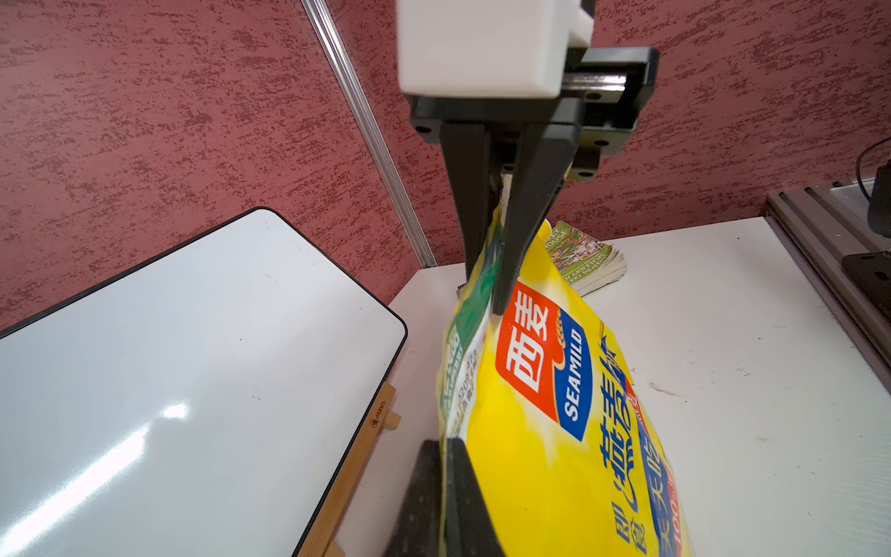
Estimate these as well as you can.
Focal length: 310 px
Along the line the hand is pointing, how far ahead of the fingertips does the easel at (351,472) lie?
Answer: Something like 0.152 m.
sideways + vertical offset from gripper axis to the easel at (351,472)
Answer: Move 0.100 m to the left and 0.245 m down.
